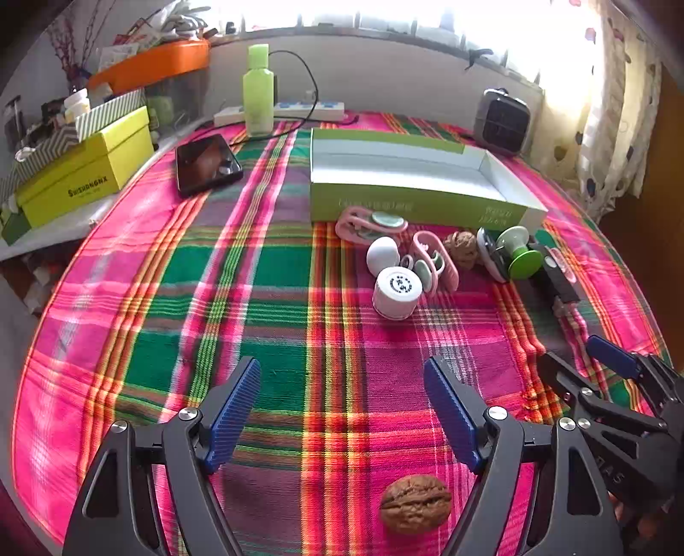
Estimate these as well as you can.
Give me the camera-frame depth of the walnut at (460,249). 16.5 cm
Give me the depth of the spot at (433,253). 17.6 cm
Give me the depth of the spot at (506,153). 41.2 cm
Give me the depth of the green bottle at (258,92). 29.1 cm
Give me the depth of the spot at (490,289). 17.3 cm
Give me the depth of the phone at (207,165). 25.3 cm
